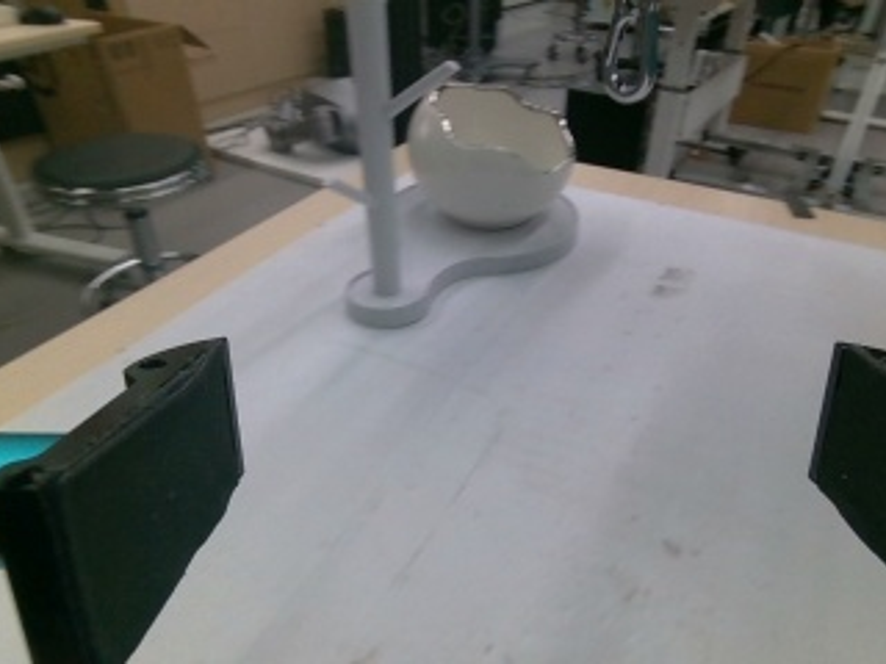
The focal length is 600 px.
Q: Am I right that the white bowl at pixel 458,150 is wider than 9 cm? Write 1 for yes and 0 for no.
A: 1
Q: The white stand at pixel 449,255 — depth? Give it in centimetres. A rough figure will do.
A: around 45 cm
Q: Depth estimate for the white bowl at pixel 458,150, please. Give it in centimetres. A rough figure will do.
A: around 43 cm
